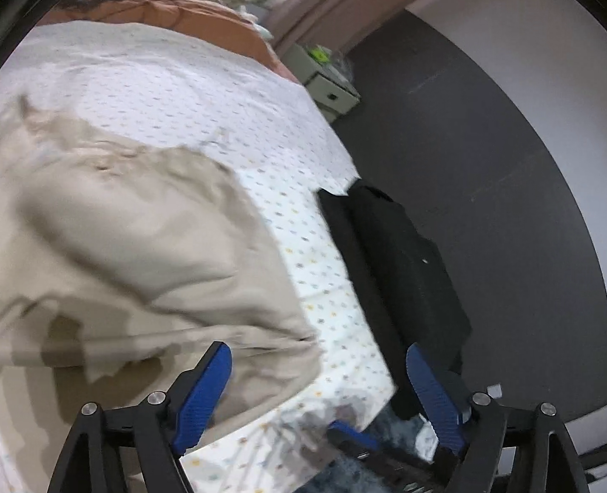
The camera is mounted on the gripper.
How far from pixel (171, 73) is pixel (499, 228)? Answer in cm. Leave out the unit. 143.1
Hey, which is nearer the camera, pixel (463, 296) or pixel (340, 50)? pixel (463, 296)
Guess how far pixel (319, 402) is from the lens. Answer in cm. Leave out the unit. 27.8
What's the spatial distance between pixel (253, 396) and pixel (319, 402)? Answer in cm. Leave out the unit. 9.6
